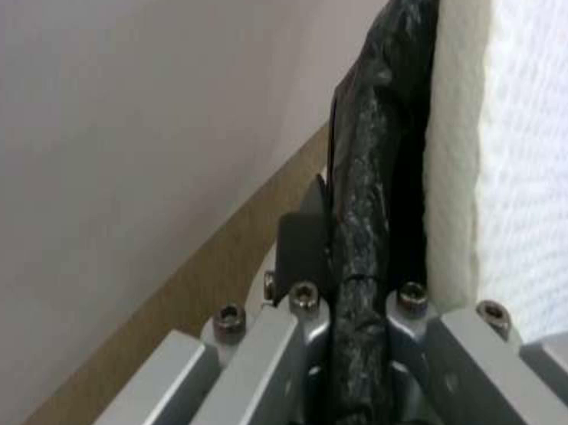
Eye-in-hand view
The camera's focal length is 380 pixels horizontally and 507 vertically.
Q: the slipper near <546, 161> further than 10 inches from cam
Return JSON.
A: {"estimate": false}
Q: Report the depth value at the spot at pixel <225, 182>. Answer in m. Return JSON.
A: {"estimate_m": 0.523}
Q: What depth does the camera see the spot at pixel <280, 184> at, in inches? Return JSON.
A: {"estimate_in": 23.3}
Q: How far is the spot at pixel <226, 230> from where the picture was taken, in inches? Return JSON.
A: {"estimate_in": 22.1}
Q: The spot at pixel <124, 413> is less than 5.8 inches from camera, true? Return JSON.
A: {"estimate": true}
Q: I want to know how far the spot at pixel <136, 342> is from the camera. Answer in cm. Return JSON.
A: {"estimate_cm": 50.8}
